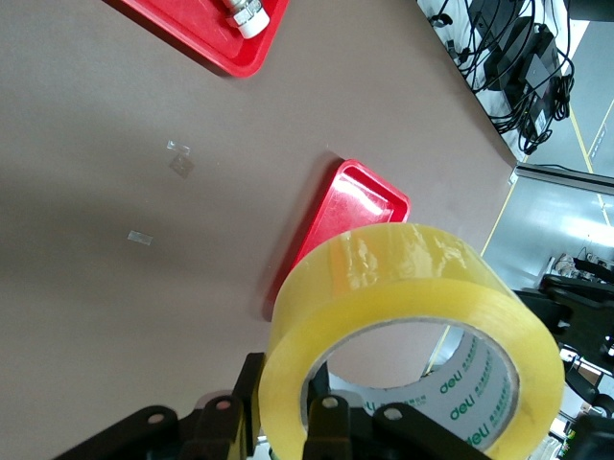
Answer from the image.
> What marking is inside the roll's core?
Repeated green lettering on white.
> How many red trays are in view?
Two.
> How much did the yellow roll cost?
Can't tell from the photo.
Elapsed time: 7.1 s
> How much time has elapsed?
7.1 s
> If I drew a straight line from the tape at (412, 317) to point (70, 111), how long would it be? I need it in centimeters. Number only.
45
